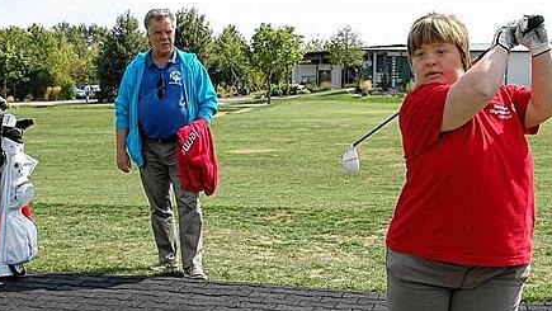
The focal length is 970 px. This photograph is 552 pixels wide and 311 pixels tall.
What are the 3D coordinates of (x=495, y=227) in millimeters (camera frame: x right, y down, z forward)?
(750, 248, 3365)

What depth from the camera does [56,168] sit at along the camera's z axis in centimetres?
1820

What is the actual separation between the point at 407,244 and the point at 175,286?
3.68 meters

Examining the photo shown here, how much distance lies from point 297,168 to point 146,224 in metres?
7.81

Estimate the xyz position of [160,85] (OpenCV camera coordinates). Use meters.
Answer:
(-0.87, -0.53, 7.36)

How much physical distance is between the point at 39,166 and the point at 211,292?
12531 millimetres

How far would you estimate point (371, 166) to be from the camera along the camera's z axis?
18184 millimetres

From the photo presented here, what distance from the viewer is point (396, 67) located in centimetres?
6990

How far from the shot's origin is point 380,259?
834 centimetres

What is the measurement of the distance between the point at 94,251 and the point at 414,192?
18.4 feet

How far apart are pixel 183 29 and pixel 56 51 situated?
13378mm

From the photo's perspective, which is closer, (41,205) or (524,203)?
(524,203)

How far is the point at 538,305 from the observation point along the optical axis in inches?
252

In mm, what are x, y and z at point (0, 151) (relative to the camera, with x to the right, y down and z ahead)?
(-2046, -29, 7161)

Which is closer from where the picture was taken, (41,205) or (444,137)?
(444,137)

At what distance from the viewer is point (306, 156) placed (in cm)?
2056

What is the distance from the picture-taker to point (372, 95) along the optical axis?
61.1m

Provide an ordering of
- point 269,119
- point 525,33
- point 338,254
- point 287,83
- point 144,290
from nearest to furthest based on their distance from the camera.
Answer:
point 525,33
point 144,290
point 338,254
point 269,119
point 287,83

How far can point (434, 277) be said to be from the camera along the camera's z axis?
11.4 ft

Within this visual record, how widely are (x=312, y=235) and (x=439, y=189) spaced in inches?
247

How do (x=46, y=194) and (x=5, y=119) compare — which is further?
(x=46, y=194)

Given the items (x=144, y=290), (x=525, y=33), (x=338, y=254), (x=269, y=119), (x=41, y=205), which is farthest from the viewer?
(x=269, y=119)

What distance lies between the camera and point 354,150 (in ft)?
14.9
